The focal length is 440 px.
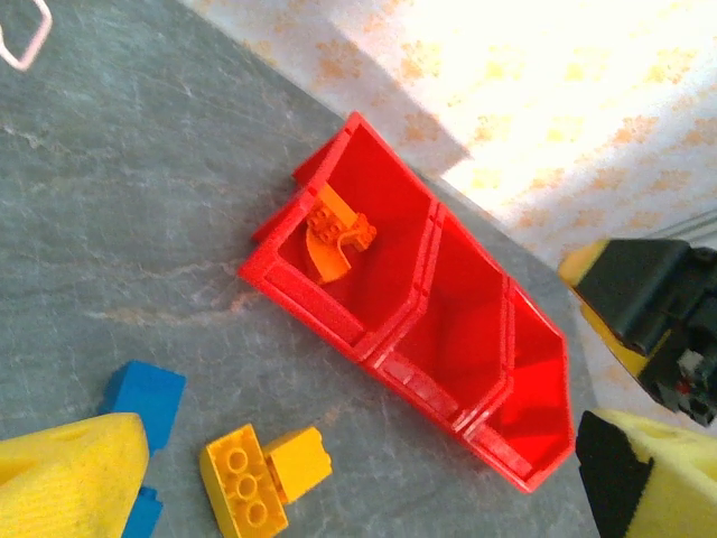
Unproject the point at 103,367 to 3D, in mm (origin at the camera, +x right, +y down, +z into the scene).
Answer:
(-142, 55, 250)

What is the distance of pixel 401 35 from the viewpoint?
470 mm

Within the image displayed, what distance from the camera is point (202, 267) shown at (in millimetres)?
318

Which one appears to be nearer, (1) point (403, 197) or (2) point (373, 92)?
(1) point (403, 197)

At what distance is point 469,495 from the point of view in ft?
1.37

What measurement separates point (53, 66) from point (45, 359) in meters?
0.20

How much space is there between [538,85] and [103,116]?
46.6 cm

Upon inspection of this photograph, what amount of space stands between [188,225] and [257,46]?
0.26m

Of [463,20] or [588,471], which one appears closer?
[588,471]

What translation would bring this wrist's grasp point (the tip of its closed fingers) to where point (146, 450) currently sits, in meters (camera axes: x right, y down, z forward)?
(-0.047, 0.005, 0.003)

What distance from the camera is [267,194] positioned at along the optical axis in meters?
0.39

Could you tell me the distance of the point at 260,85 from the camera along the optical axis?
44.3 cm

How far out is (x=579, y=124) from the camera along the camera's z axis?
57.4cm

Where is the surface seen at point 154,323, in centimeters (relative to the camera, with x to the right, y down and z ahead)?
(-12.6, 3.4, 27.9)

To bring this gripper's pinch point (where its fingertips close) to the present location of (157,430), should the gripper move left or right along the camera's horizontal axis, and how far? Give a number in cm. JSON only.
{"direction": "left", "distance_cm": 10.3}

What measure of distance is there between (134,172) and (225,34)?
9.08 inches

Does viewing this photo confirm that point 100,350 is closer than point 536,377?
Yes

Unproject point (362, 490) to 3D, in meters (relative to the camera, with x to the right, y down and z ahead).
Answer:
(0.007, 0.170, 0.338)

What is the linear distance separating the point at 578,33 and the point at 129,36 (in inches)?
17.38

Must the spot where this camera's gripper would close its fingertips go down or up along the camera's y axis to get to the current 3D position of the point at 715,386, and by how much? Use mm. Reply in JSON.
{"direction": "down", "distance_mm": 25}

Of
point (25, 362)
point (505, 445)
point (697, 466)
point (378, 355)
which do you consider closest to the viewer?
point (697, 466)

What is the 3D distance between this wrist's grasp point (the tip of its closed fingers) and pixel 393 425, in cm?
31.2

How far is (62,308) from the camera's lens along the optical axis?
0.809ft

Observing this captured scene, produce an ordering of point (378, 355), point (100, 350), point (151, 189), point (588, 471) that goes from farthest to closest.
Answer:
point (378, 355) > point (151, 189) > point (100, 350) > point (588, 471)

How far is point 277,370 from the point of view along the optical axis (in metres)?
0.33

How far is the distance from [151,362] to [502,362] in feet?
0.95

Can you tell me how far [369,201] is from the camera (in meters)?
0.44
